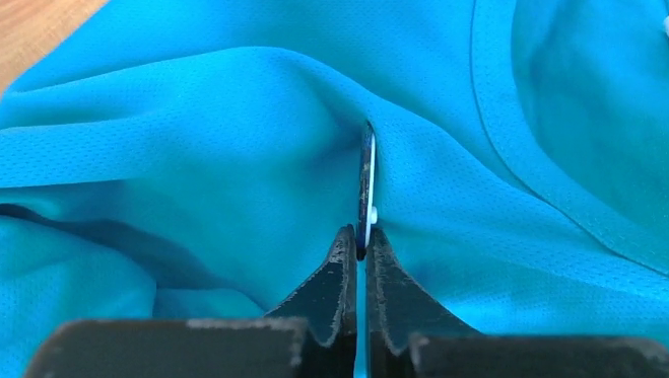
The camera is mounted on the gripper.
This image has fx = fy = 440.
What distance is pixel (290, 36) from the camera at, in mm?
154
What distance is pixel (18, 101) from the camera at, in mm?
141
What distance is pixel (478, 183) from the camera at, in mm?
127
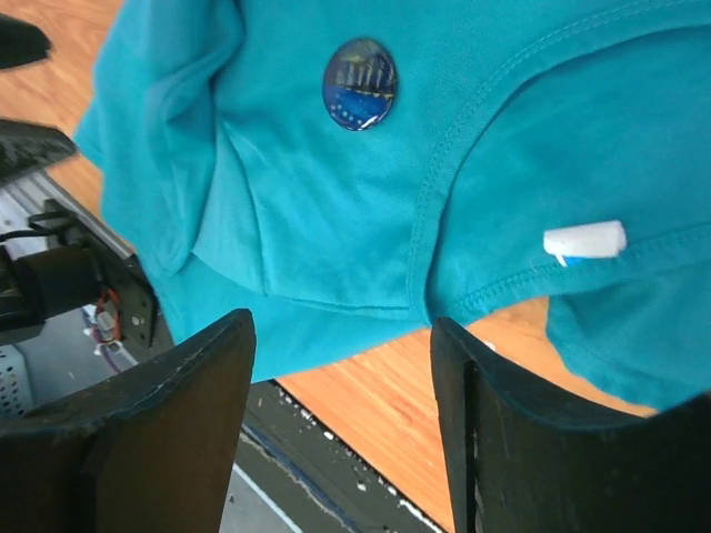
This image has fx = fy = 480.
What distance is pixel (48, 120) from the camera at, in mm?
467
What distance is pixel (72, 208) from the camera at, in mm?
486
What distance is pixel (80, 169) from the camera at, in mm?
458
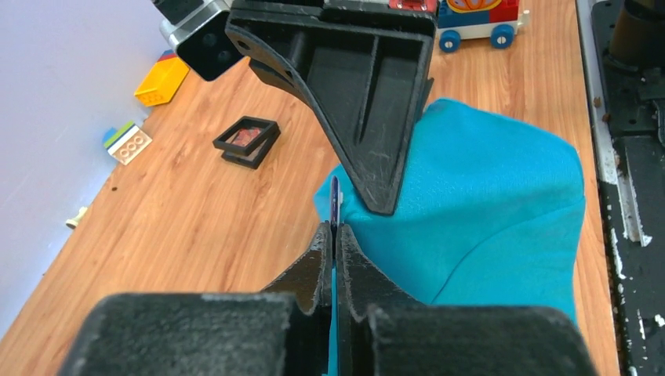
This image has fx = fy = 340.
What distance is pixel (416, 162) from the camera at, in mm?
162
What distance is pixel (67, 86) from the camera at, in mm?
559
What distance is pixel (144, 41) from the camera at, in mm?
679
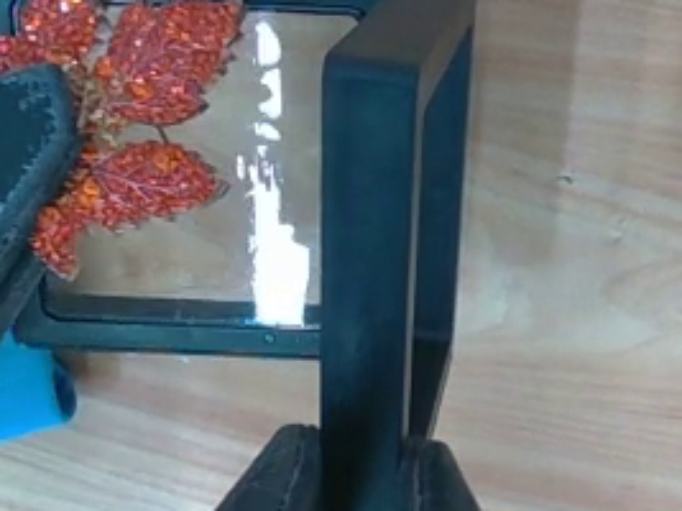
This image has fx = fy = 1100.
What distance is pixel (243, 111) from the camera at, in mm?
184
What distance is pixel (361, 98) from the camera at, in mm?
118
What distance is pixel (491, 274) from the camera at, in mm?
223
